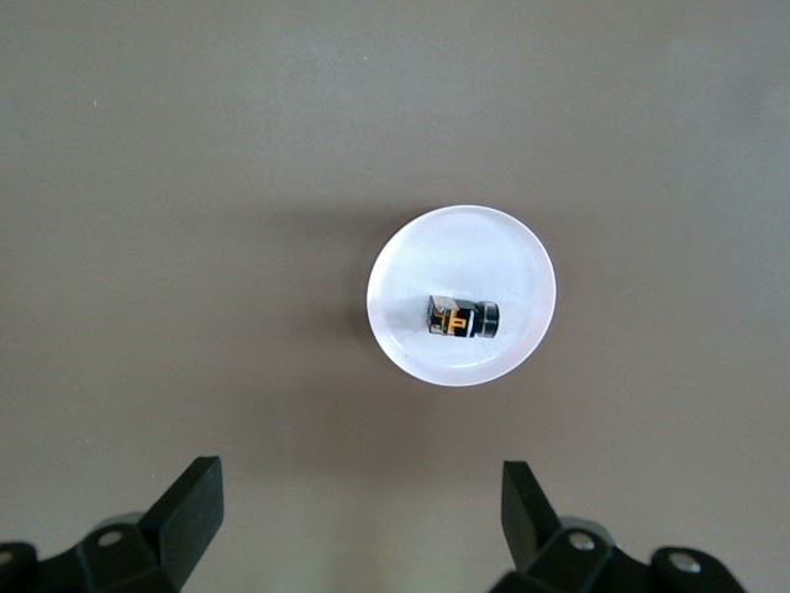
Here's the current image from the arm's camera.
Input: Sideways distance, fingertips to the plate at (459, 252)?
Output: 7.4 centimetres right
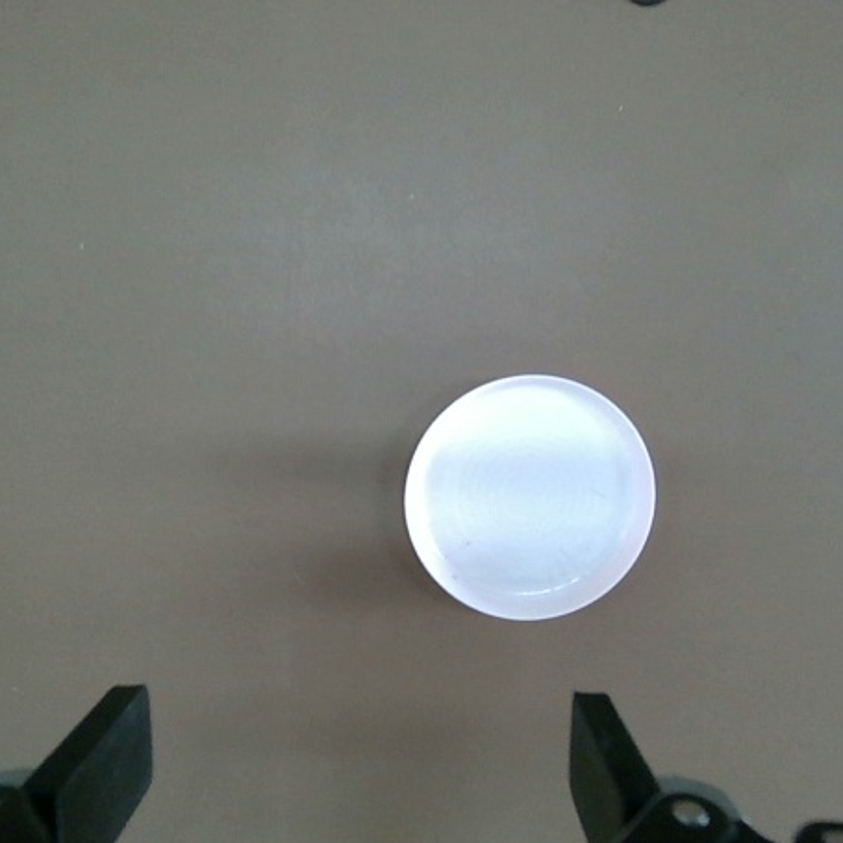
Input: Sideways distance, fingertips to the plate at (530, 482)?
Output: 10.3 centimetres right
